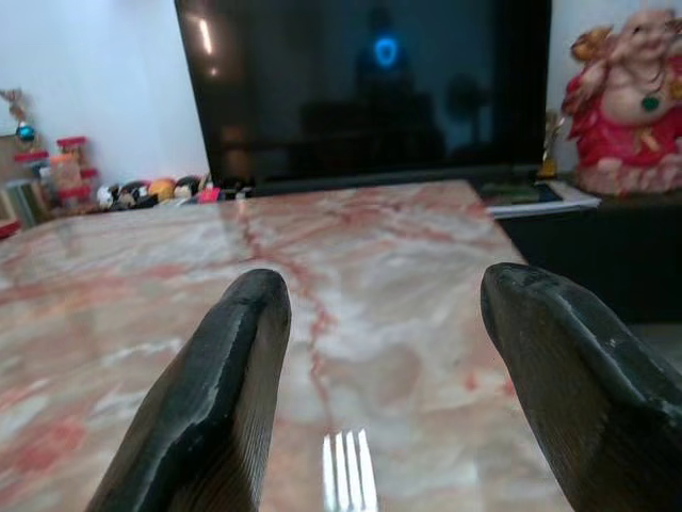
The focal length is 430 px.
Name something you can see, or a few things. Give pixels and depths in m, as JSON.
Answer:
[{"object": "fork", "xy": [350, 469], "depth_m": 0.226}]

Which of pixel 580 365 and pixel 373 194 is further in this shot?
pixel 373 194

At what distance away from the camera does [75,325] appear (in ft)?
1.409

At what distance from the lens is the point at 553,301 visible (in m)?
0.075

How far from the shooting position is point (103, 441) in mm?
269

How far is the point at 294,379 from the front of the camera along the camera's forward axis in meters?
0.305

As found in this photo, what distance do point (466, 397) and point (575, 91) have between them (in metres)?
1.194

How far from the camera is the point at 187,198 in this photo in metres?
1.482

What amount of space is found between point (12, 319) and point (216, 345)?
527 millimetres

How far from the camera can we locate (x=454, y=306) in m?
0.373

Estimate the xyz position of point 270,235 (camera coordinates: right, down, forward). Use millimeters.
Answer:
(-105, -18, 633)

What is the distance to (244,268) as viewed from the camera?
51.9 cm

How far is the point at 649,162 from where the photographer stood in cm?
117.0

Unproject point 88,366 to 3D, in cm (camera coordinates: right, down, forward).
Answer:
(-21.0, 10.0, 35.3)

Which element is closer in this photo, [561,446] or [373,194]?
[561,446]

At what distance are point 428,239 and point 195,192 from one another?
4.172 feet

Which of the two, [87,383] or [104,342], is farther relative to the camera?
[104,342]

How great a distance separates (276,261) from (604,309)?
0.471 m
